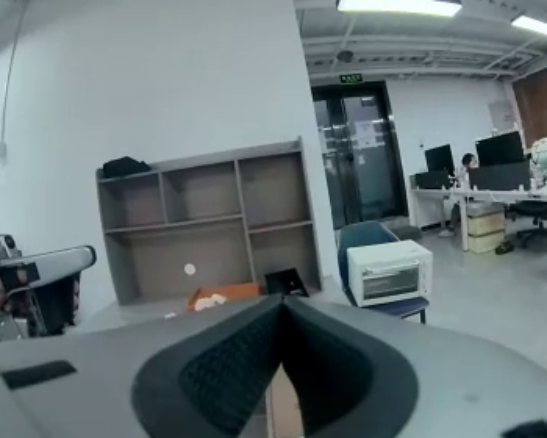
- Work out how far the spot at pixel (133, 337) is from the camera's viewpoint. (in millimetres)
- 63 mm
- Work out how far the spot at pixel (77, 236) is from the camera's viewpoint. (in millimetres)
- 1037 mm
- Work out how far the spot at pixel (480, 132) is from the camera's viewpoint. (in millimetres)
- 3222 mm
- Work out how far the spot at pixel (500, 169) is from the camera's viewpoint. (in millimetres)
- 1629 mm
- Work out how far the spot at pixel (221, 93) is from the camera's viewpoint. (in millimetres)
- 930 mm
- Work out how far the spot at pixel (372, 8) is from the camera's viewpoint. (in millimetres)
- 1303 mm
